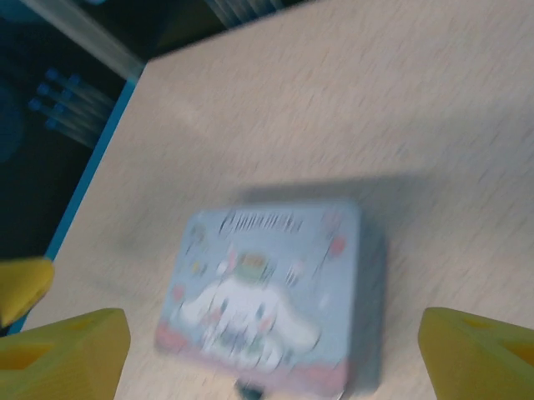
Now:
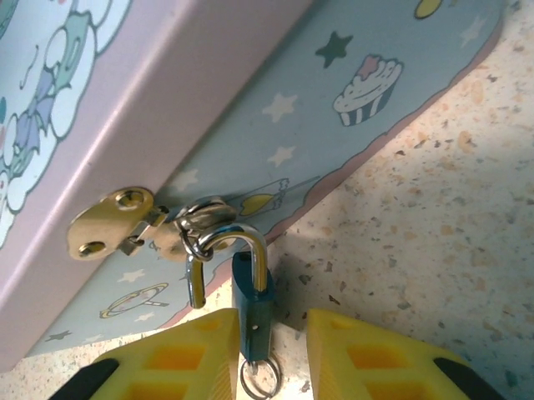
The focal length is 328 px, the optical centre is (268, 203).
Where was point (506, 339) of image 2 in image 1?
out of view
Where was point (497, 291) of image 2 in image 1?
out of view
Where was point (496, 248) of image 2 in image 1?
out of view
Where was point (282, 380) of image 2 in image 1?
out of view
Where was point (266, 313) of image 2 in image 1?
out of view
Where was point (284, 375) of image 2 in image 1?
out of view
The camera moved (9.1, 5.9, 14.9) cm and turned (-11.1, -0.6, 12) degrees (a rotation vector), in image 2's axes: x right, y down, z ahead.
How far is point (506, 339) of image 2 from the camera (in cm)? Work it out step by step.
Match in image 1: out of view, so can't triangulate
Estimated depth ~ 7.4 cm
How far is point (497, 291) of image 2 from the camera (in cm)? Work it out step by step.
Match in image 1: out of view, so can't triangulate
Estimated depth ~ 7.6 cm
